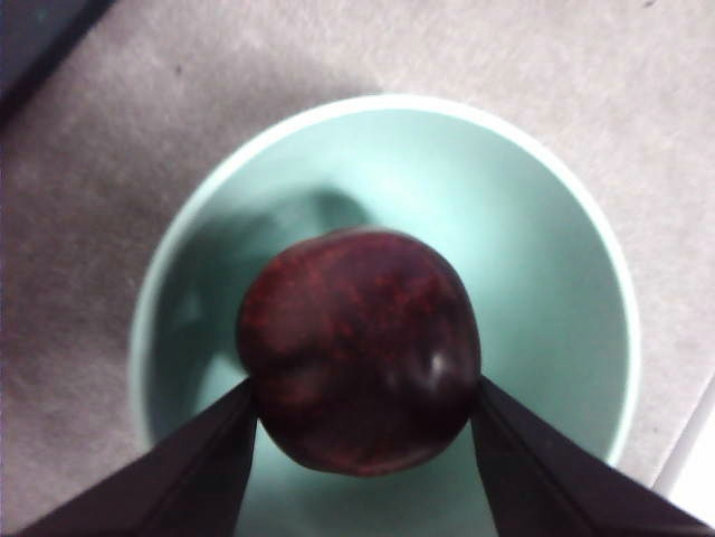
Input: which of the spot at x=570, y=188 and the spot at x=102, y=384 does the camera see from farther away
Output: The spot at x=102, y=384
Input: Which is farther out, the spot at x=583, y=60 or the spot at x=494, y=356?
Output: The spot at x=583, y=60
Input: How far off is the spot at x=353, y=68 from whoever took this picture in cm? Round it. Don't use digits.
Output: Eighteen centimetres
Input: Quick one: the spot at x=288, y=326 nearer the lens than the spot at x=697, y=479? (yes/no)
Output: Yes
